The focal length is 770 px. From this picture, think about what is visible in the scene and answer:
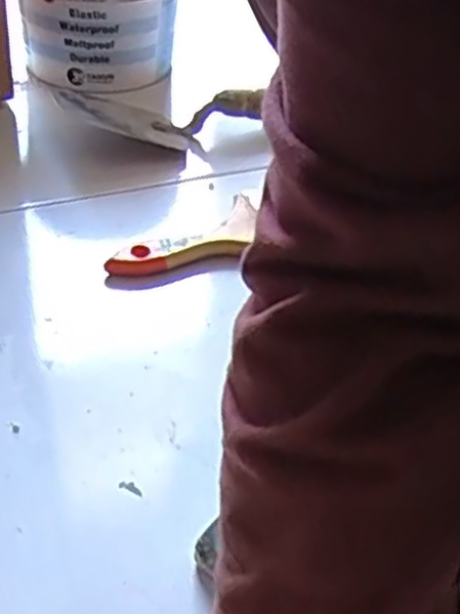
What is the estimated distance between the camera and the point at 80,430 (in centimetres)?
47.9

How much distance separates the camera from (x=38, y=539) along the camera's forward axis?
1.385ft

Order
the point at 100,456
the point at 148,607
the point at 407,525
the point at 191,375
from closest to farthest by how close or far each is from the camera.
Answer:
the point at 407,525, the point at 148,607, the point at 100,456, the point at 191,375

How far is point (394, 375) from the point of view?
24.5 centimetres

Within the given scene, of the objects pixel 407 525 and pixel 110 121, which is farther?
pixel 110 121

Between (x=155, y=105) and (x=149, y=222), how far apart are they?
23.8cm

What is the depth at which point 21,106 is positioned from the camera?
2.563 feet

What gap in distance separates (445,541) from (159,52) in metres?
0.685

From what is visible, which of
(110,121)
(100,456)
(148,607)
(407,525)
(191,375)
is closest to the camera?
(407,525)

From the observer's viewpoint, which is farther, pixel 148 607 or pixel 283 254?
pixel 148 607

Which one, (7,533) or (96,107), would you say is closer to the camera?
(7,533)

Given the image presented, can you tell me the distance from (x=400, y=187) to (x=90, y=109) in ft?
1.737

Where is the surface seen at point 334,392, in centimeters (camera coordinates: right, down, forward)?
(3.3, 2.6, 24.5)

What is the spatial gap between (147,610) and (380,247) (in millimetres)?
257

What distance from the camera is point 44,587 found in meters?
0.403

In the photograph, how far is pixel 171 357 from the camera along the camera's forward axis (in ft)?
1.749

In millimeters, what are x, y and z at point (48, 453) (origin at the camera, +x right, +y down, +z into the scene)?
(-109, 88, 464)

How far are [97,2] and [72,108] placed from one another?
0.419ft

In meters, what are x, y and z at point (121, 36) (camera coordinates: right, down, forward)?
(-0.112, -0.279, 0.765)

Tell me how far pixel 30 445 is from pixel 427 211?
0.322 m

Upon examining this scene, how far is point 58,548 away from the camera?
420mm

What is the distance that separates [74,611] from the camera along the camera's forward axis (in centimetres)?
39.7

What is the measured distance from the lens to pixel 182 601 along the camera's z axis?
0.407 meters
